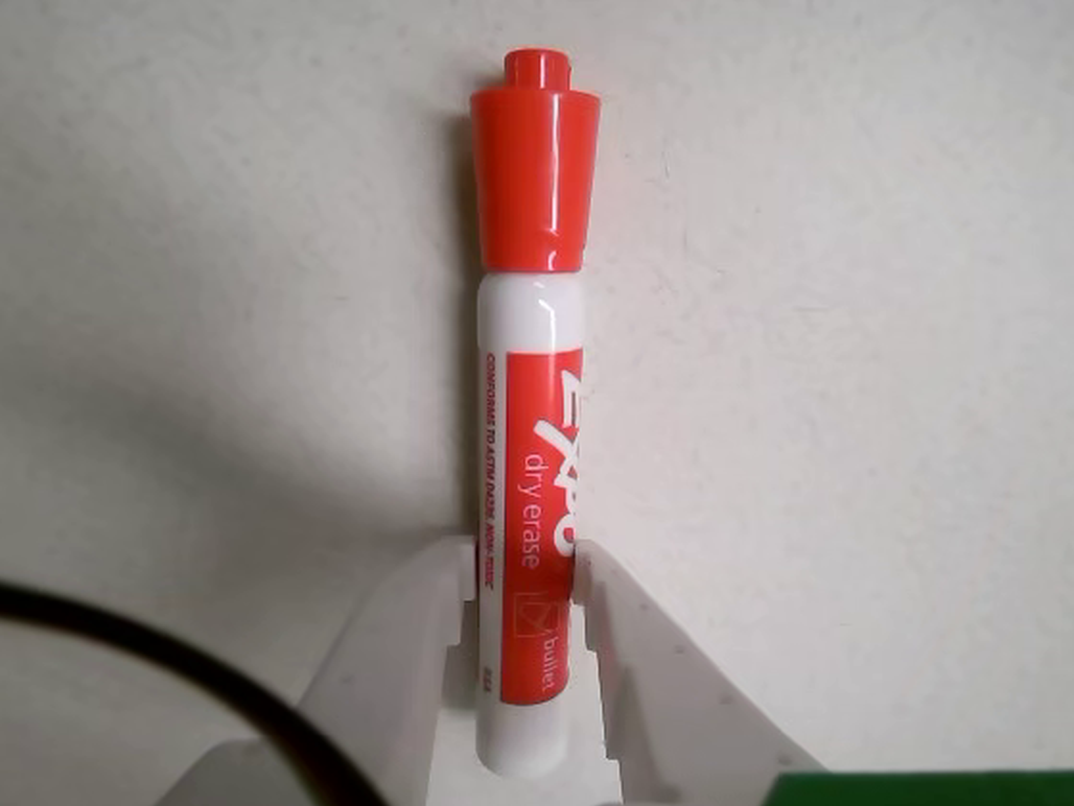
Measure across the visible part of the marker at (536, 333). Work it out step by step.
Real size ~ 14.0 cm
Edge pixels: (536, 48), (536, 774)
Size in pixels = 774 - 48 = 726 px
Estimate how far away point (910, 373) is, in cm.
13.2
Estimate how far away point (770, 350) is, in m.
0.130
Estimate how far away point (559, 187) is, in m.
0.109
